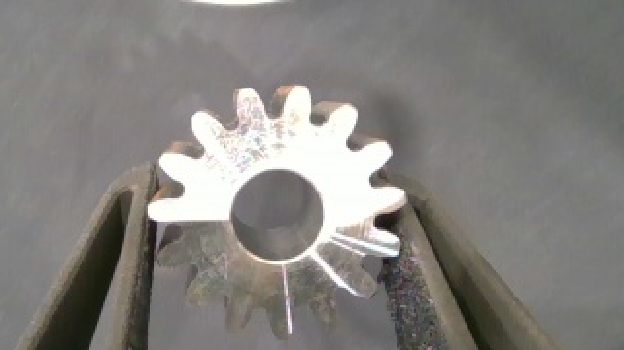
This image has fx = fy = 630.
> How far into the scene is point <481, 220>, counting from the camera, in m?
0.196 m from the camera.
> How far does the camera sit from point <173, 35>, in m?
Maybe 0.185 m.
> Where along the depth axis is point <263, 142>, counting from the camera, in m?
About 0.103 m.
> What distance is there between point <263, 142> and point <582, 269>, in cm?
Straight line: 13.3 cm.
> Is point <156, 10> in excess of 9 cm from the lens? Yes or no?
yes
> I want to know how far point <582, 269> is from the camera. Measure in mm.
Roughly 199 mm.
